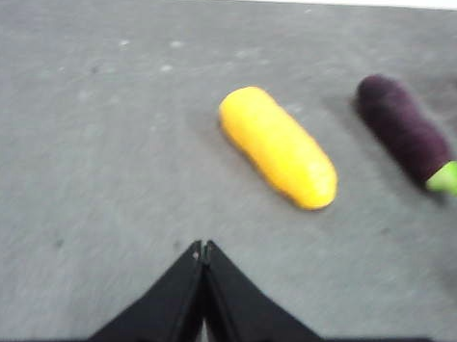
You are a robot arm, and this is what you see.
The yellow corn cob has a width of 5 cm.
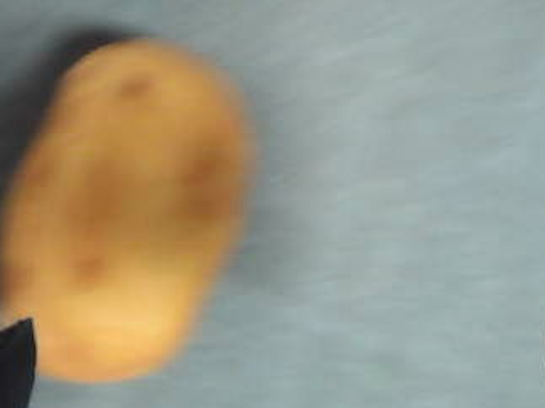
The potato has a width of 6 cm.
